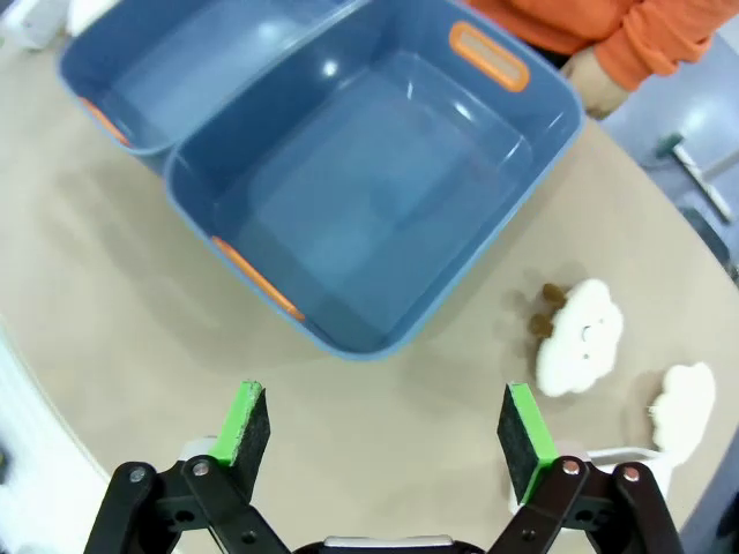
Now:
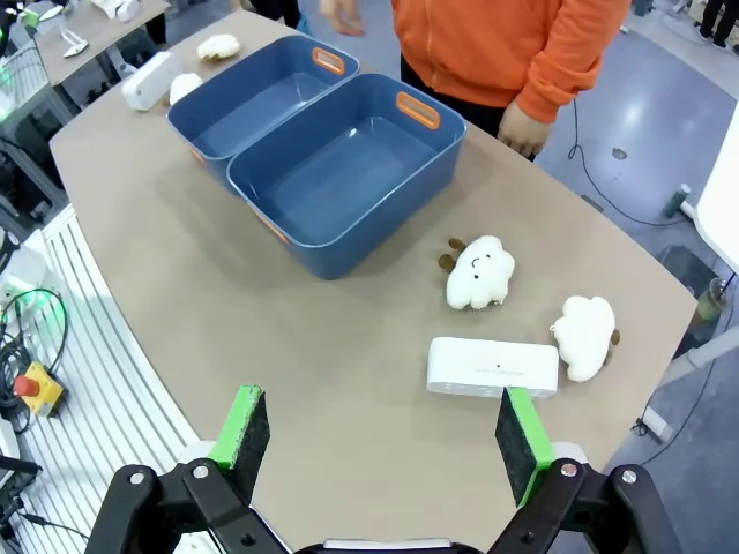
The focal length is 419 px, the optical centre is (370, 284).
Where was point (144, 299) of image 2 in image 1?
[69, 380]
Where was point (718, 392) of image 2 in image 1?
hidden
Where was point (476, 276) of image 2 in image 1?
[586, 355]
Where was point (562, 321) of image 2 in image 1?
[663, 400]
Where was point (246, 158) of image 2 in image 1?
[198, 147]
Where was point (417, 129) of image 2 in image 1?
[481, 86]
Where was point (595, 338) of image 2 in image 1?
[693, 418]
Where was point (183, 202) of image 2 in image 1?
[98, 205]
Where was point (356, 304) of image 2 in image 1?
[405, 390]
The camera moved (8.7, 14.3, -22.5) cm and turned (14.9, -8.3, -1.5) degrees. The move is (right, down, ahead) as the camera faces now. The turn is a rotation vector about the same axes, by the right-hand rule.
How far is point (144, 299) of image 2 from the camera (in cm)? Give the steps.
Match in image 1: (69, 380)
Lens distortion: too large to triangulate
Depth ≈ 54.1 cm
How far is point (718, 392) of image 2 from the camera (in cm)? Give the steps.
Match in image 1: hidden, so can't triangulate
Depth ≈ 120.0 cm
